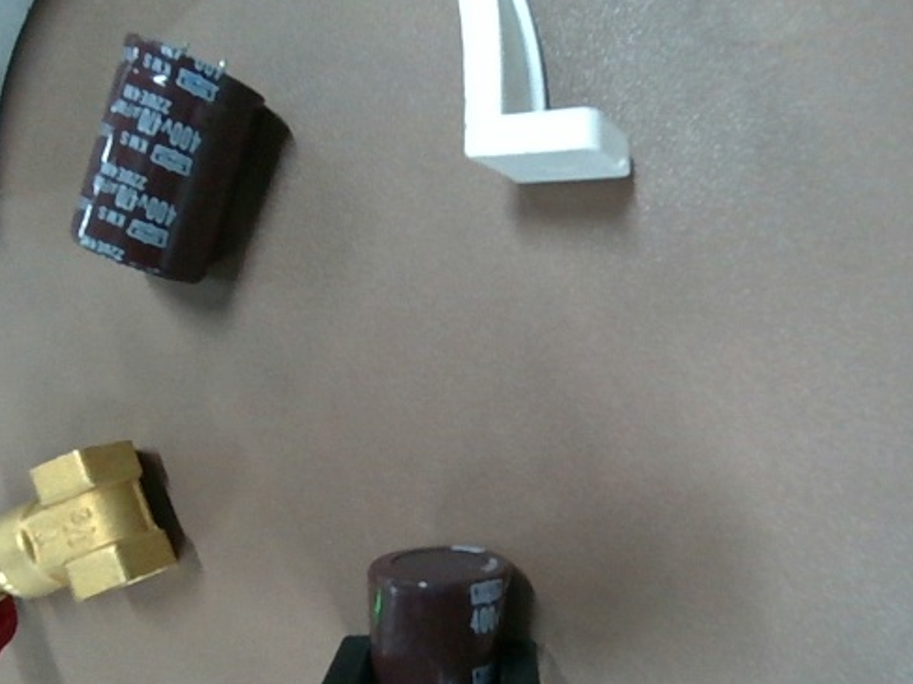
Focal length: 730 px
> Quick one: the white curved clamp located at x=516, y=137 or the dark brown cylindrical capacitor located at x=179, y=118, which is farther out from the camera?
The dark brown cylindrical capacitor.
> How much length does the dark brown cylindrical capacitor located at x=179, y=118 have, in cm?
4.5 centimeters.
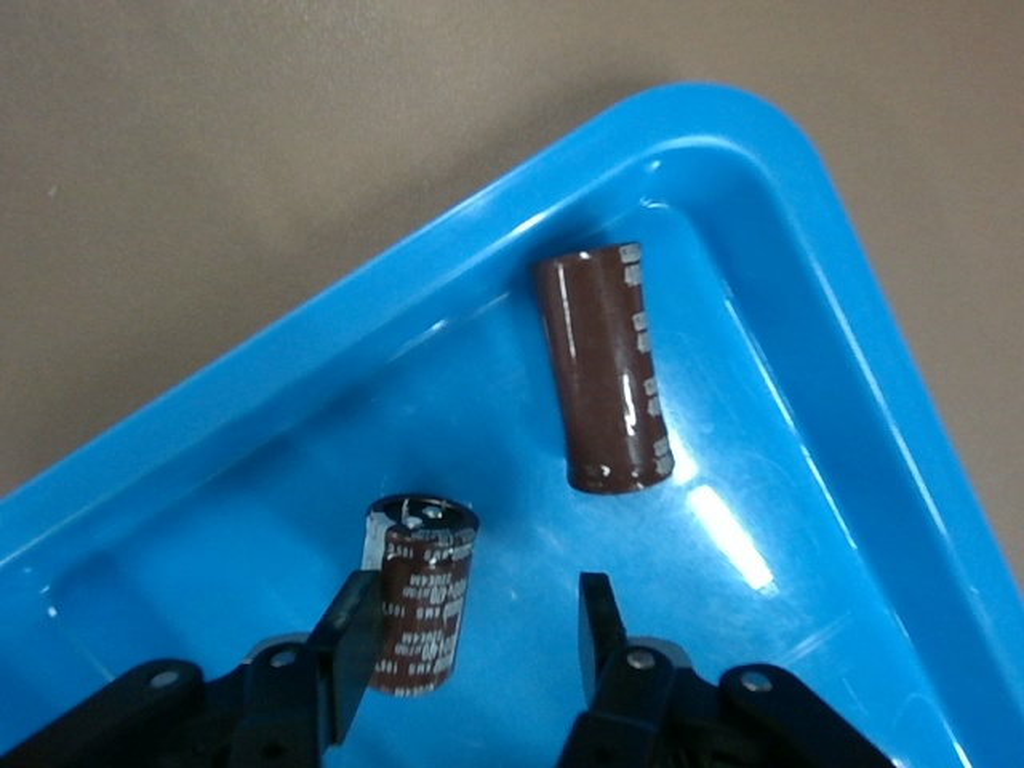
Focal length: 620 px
> How much length does the dark brown capacitor located at x=588, y=288 have, in cm?
6.0 centimeters.
